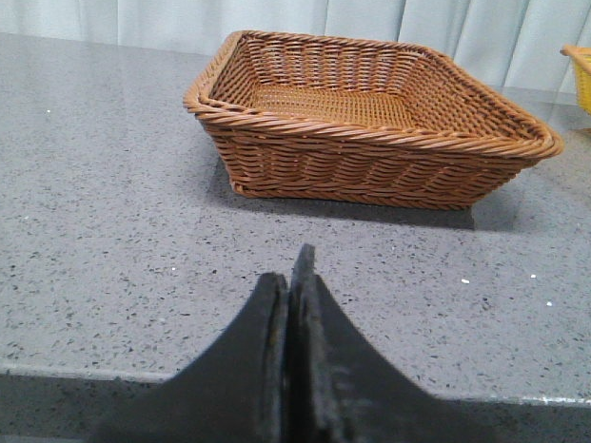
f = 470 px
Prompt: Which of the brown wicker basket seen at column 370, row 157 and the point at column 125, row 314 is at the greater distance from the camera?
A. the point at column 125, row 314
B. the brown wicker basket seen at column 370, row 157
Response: B

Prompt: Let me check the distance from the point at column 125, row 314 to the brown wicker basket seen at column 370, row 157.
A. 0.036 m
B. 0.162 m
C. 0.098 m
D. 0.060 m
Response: B

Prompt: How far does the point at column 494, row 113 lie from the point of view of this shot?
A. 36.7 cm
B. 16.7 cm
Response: A

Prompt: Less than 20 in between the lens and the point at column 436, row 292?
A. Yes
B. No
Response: A

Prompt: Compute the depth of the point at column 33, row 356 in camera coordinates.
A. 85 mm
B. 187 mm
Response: B

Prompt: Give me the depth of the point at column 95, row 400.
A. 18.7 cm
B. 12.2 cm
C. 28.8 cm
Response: A

